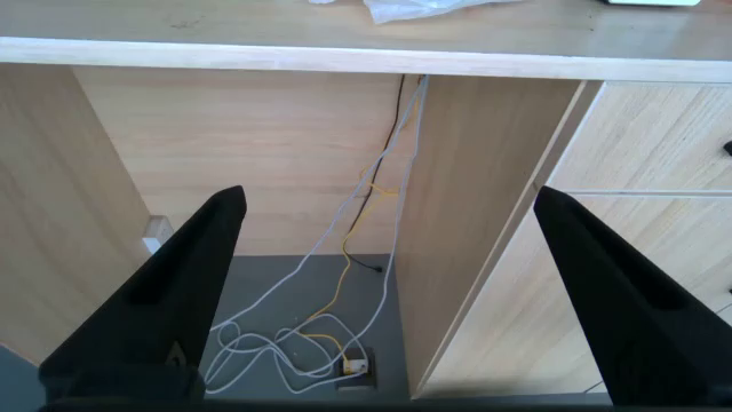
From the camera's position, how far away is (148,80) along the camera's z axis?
0.795m

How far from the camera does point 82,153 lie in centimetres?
80.6

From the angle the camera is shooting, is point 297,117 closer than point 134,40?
No

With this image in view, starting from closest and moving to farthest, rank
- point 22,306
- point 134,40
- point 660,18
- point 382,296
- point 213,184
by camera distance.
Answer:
point 134,40
point 660,18
point 22,306
point 213,184
point 382,296

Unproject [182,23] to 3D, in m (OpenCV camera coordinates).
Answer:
(-0.145, -0.156, 0.309)

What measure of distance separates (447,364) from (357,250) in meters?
0.543

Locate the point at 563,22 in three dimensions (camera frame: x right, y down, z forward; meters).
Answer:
(0.181, -0.173, 0.339)

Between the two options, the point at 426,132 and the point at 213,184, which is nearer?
the point at 426,132

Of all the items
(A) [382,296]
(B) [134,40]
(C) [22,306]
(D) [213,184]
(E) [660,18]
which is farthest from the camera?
(A) [382,296]

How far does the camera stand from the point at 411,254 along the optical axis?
0.996m

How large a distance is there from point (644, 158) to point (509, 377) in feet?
1.907

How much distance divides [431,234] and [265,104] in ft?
1.512

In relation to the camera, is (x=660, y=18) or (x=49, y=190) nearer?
(x=660, y=18)

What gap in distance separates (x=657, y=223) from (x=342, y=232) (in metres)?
0.805

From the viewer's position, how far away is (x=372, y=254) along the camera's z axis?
1.251m

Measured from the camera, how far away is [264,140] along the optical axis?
916mm

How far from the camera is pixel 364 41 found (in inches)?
12.08

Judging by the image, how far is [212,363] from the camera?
104.8 centimetres

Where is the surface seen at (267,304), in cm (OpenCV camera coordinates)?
(-28.1, 26.7, 113.7)

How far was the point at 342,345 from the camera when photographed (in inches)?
42.55

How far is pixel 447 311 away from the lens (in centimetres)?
70.1

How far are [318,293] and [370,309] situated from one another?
0.163 metres

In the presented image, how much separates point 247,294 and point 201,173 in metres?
0.391
